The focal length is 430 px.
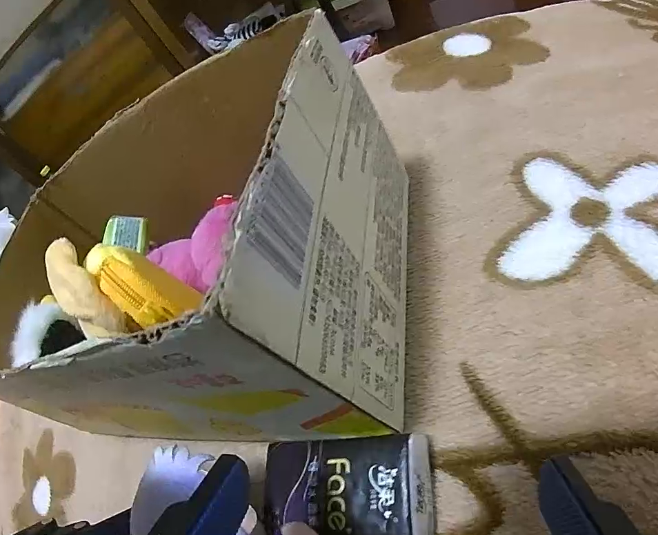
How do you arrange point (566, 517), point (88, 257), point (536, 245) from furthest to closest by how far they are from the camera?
point (536, 245), point (88, 257), point (566, 517)

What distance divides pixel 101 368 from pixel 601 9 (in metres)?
0.396

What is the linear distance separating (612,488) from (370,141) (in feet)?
0.522

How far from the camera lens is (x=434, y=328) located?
0.172 m

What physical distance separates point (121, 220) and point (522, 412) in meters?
0.232

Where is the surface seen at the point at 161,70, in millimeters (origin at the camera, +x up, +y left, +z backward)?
(640, 546, -1183)

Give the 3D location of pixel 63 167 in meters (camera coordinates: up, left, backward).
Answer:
(0.073, 0.177, -0.238)

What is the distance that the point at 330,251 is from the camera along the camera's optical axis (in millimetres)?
122

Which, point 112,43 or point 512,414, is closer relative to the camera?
point 512,414

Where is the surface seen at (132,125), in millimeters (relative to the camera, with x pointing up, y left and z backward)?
(82, 110, -209)

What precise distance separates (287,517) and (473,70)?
0.917ft

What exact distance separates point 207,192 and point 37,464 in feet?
0.901

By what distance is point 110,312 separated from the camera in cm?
13.8

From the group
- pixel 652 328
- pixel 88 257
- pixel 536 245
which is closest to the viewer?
pixel 652 328

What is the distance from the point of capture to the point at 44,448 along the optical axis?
283 mm

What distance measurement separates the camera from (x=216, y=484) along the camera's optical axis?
9.3 cm

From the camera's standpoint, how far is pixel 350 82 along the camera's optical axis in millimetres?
161

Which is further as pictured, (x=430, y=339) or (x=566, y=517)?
(x=430, y=339)

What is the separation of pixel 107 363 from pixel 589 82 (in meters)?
0.273

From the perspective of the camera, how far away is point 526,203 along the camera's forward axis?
0.599ft

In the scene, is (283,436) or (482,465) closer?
(482,465)

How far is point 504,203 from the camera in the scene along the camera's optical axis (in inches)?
7.44

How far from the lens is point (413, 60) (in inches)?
11.54
